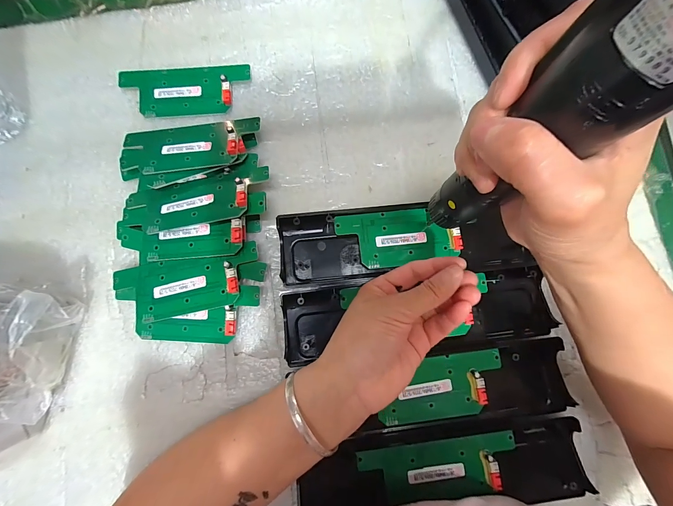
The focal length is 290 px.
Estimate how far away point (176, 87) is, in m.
0.30
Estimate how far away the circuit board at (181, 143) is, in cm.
28.4
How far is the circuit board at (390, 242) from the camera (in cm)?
28.3
